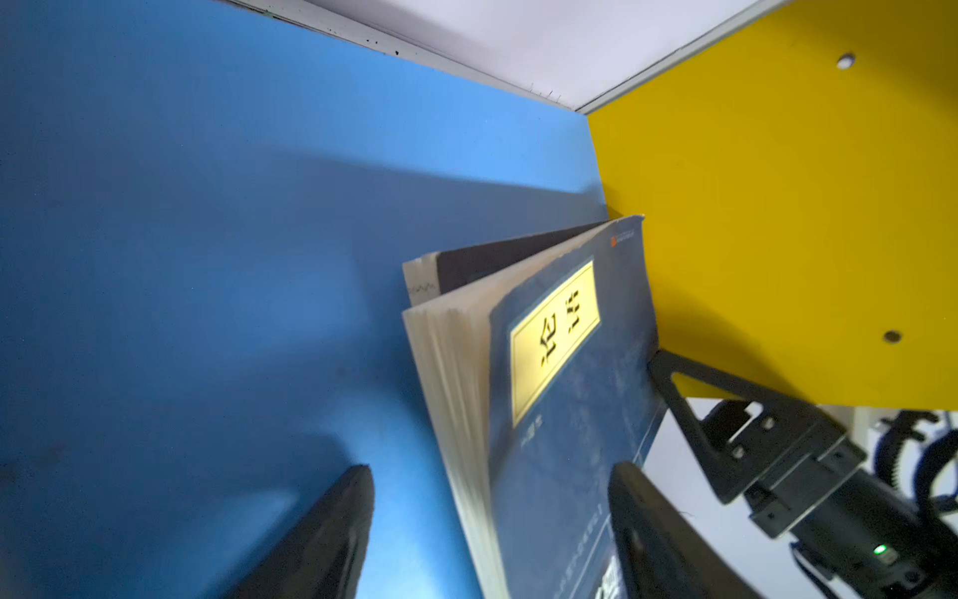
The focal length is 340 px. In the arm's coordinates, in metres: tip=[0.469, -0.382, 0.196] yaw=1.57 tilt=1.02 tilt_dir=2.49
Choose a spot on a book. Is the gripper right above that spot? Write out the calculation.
Book: pixel (537, 344)
Going straight down, the gripper lands at: (482, 489)
Offset right in the picture ≈ 0.015 m
Offset up in the picture ≈ 0.038 m
Picture right, in the arm's axes = (cos(yaw), sin(yaw)) = (cos(1.57), sin(1.57)) = (0.001, 1.000)
Picture up, in the arm's axes = (-sin(yaw), cos(yaw)) = (-1.000, 0.001)
Move = offset right × picture right + offset up × picture up = 0.015 × (0.001, 1.000) + 0.038 × (-1.000, 0.001) = (-0.038, 0.015) m
New position = tip + move = (0.469, -0.382) + (-0.038, 0.015) = (0.431, -0.367) m
Distance to move = √((-0.038)² + 0.015²) = 0.041 m
Lined up (within 0.02 m)? 0.041 ≥ 0.02, so no
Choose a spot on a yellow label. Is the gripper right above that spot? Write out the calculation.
Yellow label: pixel (560, 323)
Going straight down, the gripper lands at: (482, 489)
Offset right in the picture ≈ 0.030 m
Offset up in the picture ≈ 0.047 m
Picture right, in the arm's axes = (cos(yaw), sin(yaw)) = (cos(1.57), sin(1.57)) = (0.001, 1.000)
Picture up, in the arm's axes = (-sin(yaw), cos(yaw)) = (-1.000, 0.001)
Move = offset right × picture right + offset up × picture up = 0.030 × (0.001, 1.000) + 0.047 × (-1.000, 0.001) = (-0.047, 0.030) m
New position = tip + move = (0.469, -0.382) + (-0.047, 0.030) = (0.422, -0.352) m
Distance to move = √((-0.047)² + 0.030²) = 0.056 m
Lined up (within 0.02 m)? 0.056 ≥ 0.02, so no
